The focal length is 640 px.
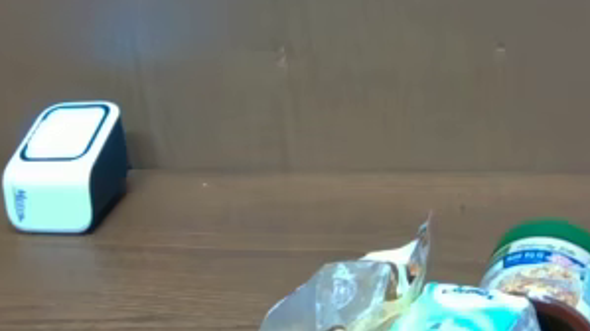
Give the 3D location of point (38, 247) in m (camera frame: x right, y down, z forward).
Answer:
(-0.227, 0.072, 0.543)

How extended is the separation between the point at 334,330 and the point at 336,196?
0.305 metres

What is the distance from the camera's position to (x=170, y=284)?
0.473m

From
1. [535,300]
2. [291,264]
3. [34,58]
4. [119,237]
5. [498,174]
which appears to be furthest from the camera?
[34,58]

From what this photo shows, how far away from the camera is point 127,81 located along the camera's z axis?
662 millimetres

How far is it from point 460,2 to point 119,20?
1.059ft

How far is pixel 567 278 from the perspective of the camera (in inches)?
13.16

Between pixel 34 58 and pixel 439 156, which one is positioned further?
pixel 34 58

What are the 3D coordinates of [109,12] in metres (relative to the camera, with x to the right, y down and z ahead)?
(-0.188, -0.154, 0.637)

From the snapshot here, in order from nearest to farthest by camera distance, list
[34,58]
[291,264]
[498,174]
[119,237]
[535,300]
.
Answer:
[535,300] < [291,264] < [119,237] < [498,174] < [34,58]

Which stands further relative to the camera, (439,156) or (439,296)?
(439,156)

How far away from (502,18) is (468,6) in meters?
0.029

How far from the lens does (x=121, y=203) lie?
0.614m

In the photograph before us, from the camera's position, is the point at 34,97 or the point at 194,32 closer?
the point at 194,32

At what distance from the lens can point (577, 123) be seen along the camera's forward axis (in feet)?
1.905

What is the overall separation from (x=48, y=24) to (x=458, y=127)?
426mm

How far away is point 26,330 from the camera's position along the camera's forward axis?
0.429 meters

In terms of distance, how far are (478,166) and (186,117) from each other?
0.288 meters

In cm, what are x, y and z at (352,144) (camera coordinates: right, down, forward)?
(5.3, -1.9, 63.2)

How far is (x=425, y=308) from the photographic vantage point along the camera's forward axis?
0.302 metres

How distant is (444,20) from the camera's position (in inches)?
22.47

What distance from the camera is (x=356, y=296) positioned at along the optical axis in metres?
0.316

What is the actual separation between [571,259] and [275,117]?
345 millimetres
